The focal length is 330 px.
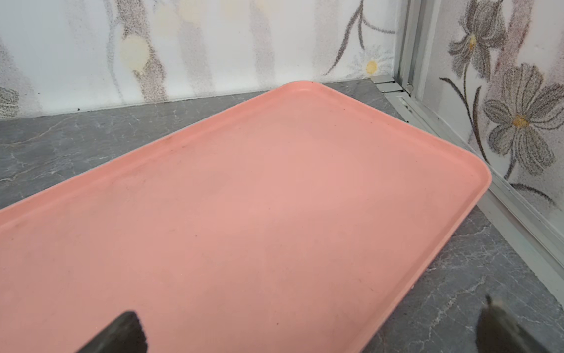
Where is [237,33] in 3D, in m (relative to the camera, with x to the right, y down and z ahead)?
(-0.061, -0.190, 0.462)

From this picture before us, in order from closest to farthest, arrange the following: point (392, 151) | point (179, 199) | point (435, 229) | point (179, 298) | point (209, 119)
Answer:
point (179, 298) < point (435, 229) < point (179, 199) < point (392, 151) < point (209, 119)

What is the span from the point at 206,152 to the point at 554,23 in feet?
1.151

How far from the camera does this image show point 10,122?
429mm

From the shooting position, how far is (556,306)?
217 millimetres

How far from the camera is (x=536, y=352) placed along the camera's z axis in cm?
7.7

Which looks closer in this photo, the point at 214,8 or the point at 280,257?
the point at 280,257

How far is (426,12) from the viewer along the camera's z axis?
440mm

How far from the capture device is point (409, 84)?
503 mm

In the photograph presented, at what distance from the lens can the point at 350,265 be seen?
0.822 ft

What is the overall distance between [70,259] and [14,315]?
42 mm

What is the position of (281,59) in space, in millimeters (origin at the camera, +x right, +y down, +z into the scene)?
(2, -166, 491)

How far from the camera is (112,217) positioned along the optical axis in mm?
299

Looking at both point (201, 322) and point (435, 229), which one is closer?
point (201, 322)

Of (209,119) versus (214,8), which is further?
(214,8)

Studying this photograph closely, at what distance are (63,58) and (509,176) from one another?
56.4 cm

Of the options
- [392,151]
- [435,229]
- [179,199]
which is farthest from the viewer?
[392,151]

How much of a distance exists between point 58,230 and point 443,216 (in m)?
0.314

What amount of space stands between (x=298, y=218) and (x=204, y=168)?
4.47 inches

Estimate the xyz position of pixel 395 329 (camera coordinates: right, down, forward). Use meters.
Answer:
(0.072, 0.089, 0.216)

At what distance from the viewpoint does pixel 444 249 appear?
25.4cm

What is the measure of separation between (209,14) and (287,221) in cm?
30.4

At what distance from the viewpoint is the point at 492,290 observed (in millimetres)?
228
